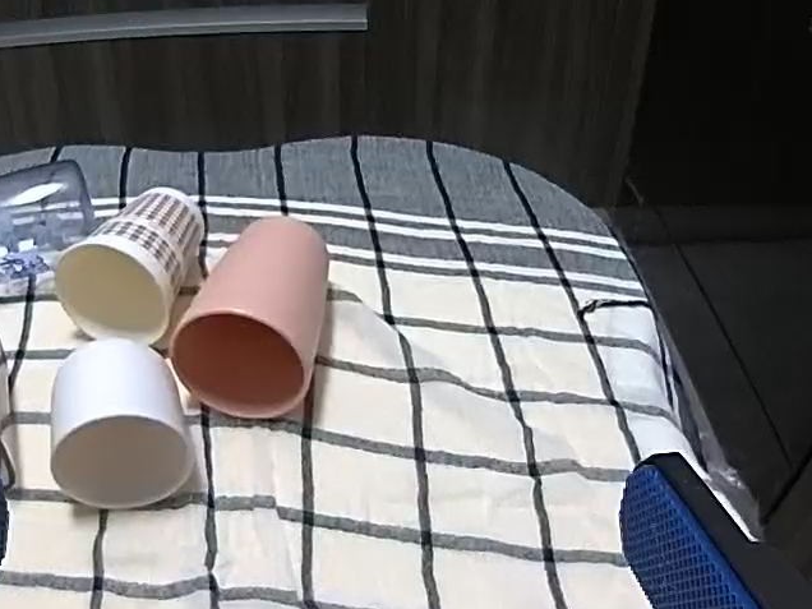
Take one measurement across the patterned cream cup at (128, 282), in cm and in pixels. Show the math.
Actual size ≈ 10.2 cm
Endpoints: (77, 324), (204, 223)
Size in the image = sqrt((204 - 77)^2 + (324 - 223)^2) = 162 px
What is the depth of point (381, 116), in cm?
113.4
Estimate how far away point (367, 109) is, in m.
1.128
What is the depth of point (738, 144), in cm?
78.8
